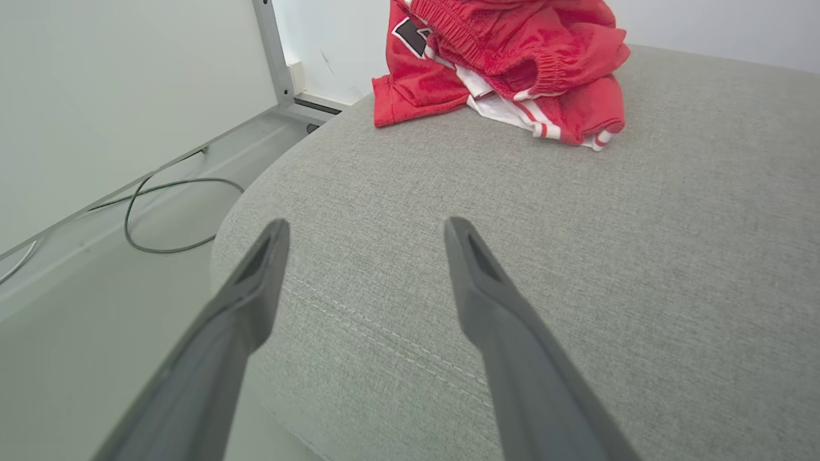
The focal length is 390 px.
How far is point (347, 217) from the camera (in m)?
0.275
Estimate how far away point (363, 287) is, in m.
0.240
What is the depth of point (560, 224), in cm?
23.8
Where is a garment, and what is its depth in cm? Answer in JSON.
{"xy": [506, 17], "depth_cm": 31.0}
